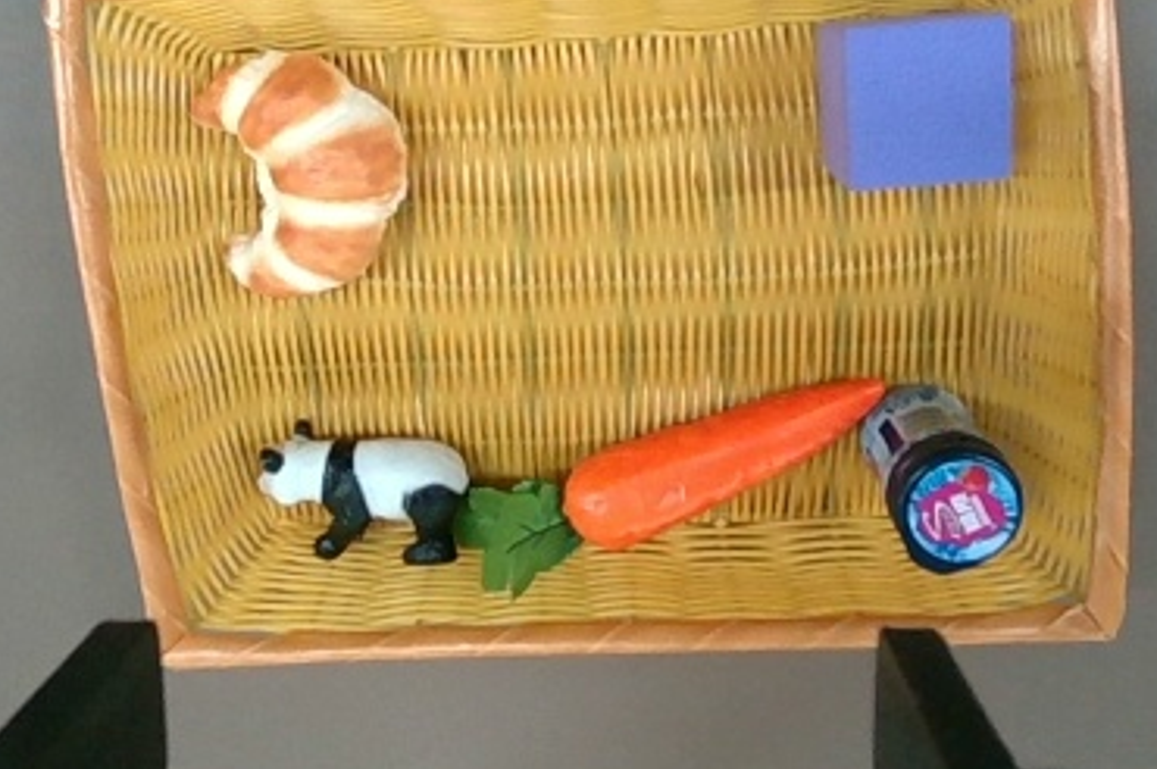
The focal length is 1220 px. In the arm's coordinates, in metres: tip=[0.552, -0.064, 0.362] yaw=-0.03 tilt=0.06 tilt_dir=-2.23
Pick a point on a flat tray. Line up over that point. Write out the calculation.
Flat tray: at (617, 232)
Spot straight below the gripper: (602, 270)
Error right in the picture: about 0.008 m
Error up in the picture: about 0.016 m
Picture right, in the arm's axes = (cos(yaw), sin(yaw)) = (cos(-0.03), sin(-0.03)) = (1.000, -0.030)
Picture up, in the arm's axes = (-sin(yaw), cos(yaw)) = (0.030, 1.000)
Move = error right * picture right + error up * picture up = 0.008 * (1.000, -0.030) + 0.016 * (0.030, 1.000) = (0.008, 0.016) m
Goal = tip + move = (0.552, -0.064) + (0.008, 0.016) = (0.560, -0.048) m
Distance to move = sqrt(0.008^2 + 0.016^2) = 0.018 m
Lined up before moving (within 0.02 m)? 0.018 < 0.02, so yes
